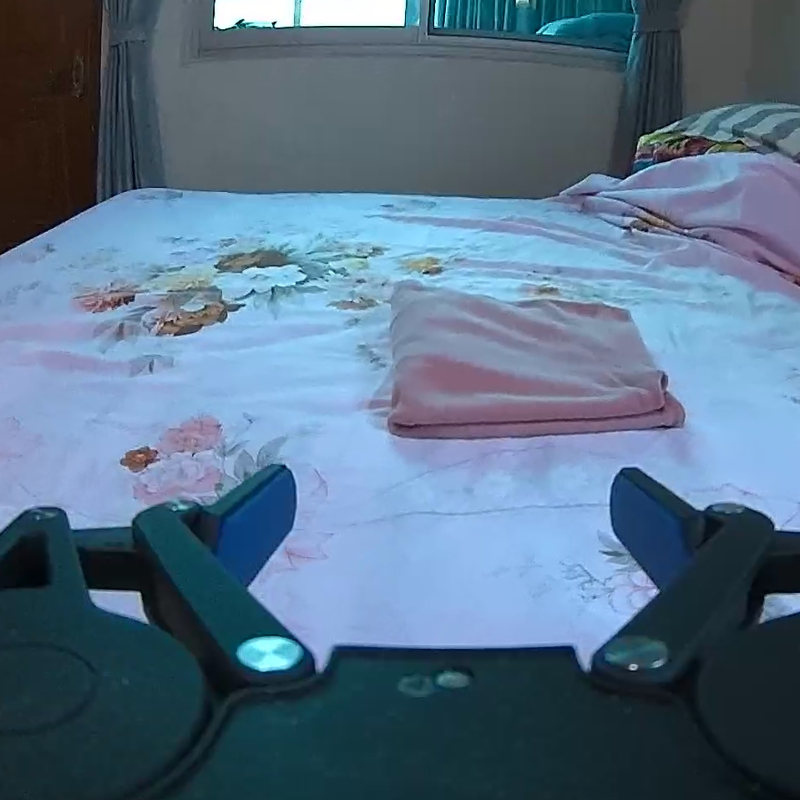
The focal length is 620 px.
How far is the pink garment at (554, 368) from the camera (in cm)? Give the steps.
Actual size ≈ 24.3 cm
Edge pixels: (391, 358), (666, 376)
Size in the image = √((666 − 391)² + (376 − 358)²) = 276 px
Depth = focal length × actual size ÷ size in the image = 620 × 24.3 ÷ 276 = 54.6 cm
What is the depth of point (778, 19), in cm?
164.5
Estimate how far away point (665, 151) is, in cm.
118.5
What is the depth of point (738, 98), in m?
1.922
